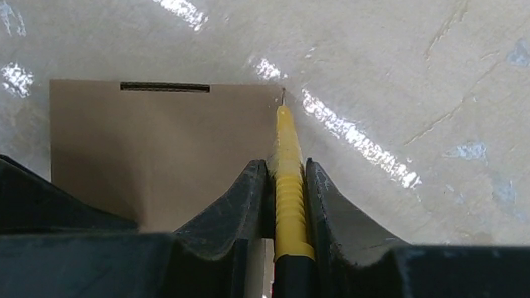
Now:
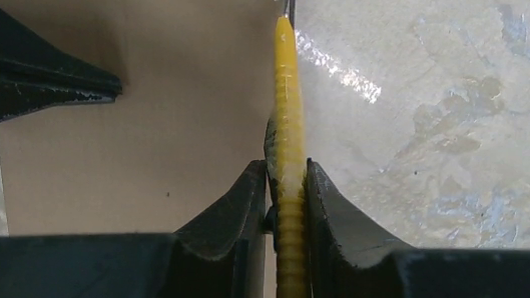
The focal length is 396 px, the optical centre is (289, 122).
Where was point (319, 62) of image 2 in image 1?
hidden
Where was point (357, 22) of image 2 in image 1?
[363, 181]
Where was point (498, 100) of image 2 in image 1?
hidden
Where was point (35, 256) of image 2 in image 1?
on the gripper
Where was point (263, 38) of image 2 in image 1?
hidden
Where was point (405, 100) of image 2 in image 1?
hidden
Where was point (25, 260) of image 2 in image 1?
on the gripper
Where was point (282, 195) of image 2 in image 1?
moved
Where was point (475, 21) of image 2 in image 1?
[467, 184]
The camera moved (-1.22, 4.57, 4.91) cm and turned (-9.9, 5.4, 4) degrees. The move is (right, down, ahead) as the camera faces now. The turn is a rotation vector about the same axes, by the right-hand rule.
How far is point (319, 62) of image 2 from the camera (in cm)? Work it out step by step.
Match in image 1: hidden, so can't triangulate
Estimated depth ≈ 21.9 cm
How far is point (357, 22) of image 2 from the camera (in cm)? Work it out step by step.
Match in image 1: (363, 181)
Lens distortion: small
With the camera's turn undone = (363, 181) rotated by (9.9, -5.4, -4) degrees = (326, 108)
Parallax in y = 108 - 22 = 86 px
Pixels from centre = 108 - 122 = -14 px
Depth = (focal length × move down - pixels from centre × move ahead) / parallax = (396 × 4.57 - (-14) × 4.91) / 86 = (1809.72 - (-68.74)) / 86 = 1878.46 / 86 = 21.8 cm
